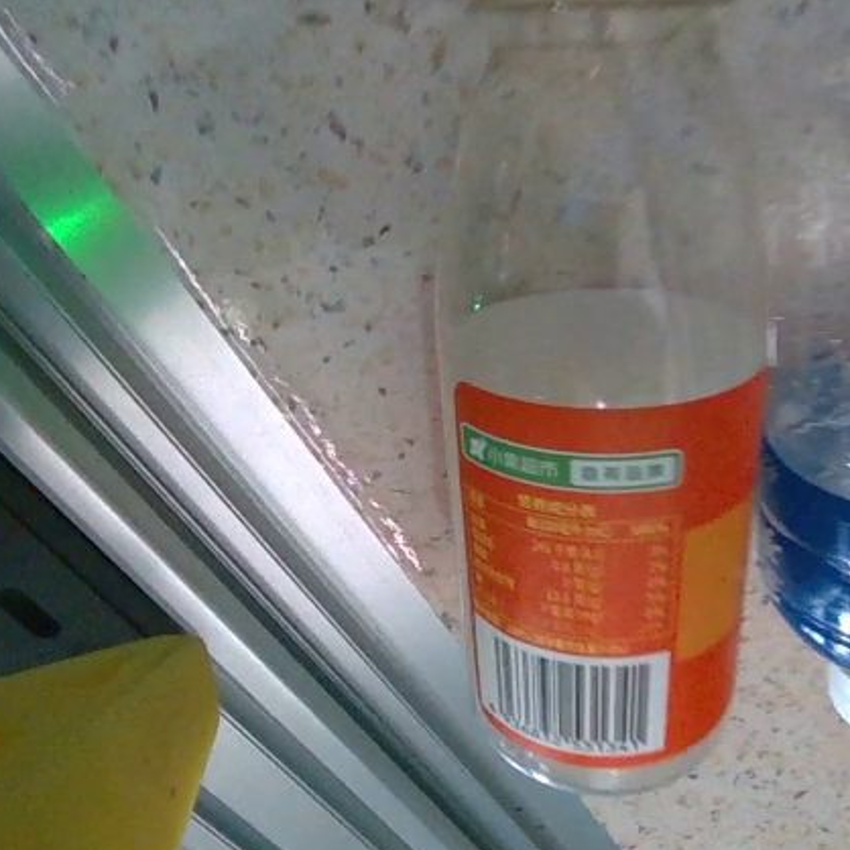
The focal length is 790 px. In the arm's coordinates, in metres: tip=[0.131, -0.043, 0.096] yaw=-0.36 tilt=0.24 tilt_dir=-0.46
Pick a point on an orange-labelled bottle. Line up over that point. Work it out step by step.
Orange-labelled bottle: pixel (606, 513)
Where the gripper would land: (474, 476)
Gap right in the image: about 0.019 m
Gap up in the image: about -0.002 m
Image right, in the arm's axes = (cos(yaw), sin(yaw)) = (cos(-0.36), sin(-0.36)) = (0.936, -0.352)
Image up, in the arm's axes = (-sin(yaw), cos(yaw)) = (0.352, 0.936)
Move = gap right * image right + gap up * image up = 0.019 * (0.936, -0.352) + (-0.002) * (0.352, 0.936) = (0.017, -0.009) m
Goal = tip + move = (0.131, -0.043) + (0.017, -0.009) = (0.148, -0.052) m
Distance to move = sqrt(0.017^2 + (-0.009)^2) = 0.019 m
Lined up to begin with (within 0.02 m)? 0.019 < 0.02, so yes
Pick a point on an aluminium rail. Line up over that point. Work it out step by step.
Aluminium rail: pixel (181, 411)
Where the gripper would land: (474, 476)
Gap right in the image: about -0.059 m
Gap up in the image: about -0.017 m, ignoring height (the point only appears above the landing spot because of the viewpoint)
Image right, in the arm's axes = (cos(yaw), sin(yaw)) = (cos(-0.36), sin(-0.36)) = (0.936, -0.352)
Image up, in the arm's axes = (-sin(yaw), cos(yaw)) = (0.352, 0.936)
Move = gap right * image right + gap up * image up = -0.059 * (0.936, -0.352) + (-0.017) * (0.352, 0.936) = (-0.061, 0.005) m
Goal = tip + move = (0.131, -0.043) + (-0.061, 0.005) = (0.070, -0.038) m
Distance to move = sqrt((-0.061)^2 + 0.005^2) = 0.061 m
Lined up to begin with (within 0.02 m)? 0.061 >= 0.02, so no
